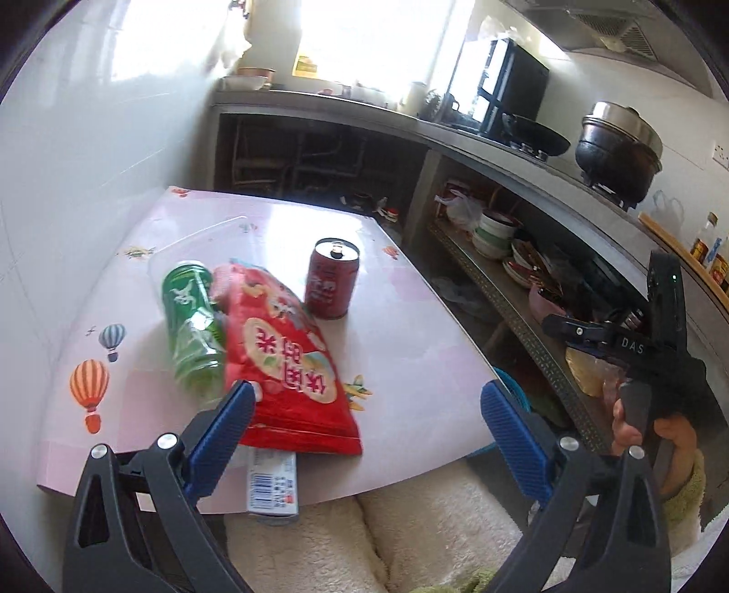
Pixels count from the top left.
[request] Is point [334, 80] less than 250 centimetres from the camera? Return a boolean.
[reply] True
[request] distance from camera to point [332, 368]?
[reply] It's 27.3 centimetres away.
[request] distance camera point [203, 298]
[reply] Roughly 24.8 centimetres.
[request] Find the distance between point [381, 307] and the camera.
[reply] Around 40.8 centimetres.
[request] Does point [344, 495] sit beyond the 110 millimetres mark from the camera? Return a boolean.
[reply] True
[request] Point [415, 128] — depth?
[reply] 109.5 centimetres from the camera.
